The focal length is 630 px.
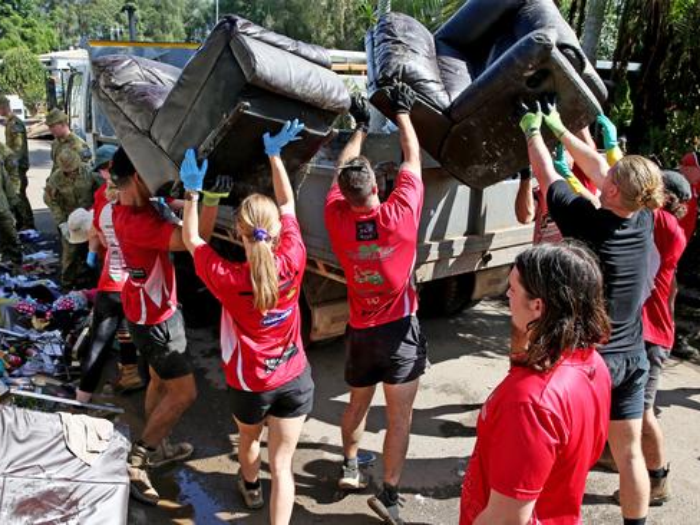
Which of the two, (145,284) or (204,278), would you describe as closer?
(204,278)

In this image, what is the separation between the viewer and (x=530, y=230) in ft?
15.6

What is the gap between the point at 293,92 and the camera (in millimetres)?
2794

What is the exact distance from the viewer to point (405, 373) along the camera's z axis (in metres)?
3.17

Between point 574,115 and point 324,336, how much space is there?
6.91 ft

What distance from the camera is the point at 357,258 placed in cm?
306

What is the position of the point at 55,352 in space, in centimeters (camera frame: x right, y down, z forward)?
(-223, 68, 464)

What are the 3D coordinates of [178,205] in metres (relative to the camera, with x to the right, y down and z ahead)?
(-0.99, -0.33, 3.60)

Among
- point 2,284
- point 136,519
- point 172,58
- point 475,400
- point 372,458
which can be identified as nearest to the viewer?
point 136,519

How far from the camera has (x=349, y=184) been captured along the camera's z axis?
294cm

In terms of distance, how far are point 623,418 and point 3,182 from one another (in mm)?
6644

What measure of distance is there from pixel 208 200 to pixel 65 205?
14.7 ft

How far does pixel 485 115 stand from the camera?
340 cm

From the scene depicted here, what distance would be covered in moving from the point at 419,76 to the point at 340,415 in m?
2.25

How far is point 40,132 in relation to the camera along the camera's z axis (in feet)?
61.9

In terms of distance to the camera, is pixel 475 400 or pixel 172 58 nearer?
pixel 475 400

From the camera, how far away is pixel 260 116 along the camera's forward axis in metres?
2.75

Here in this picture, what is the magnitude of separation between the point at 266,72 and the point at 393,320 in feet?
4.38

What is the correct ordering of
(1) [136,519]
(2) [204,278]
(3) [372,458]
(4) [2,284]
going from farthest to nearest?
(4) [2,284] → (3) [372,458] → (1) [136,519] → (2) [204,278]

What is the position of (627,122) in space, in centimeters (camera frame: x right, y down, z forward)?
(296, -150, 699)

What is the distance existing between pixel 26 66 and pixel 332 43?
1385 centimetres

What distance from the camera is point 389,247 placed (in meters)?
3.02

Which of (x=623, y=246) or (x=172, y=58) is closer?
(x=623, y=246)
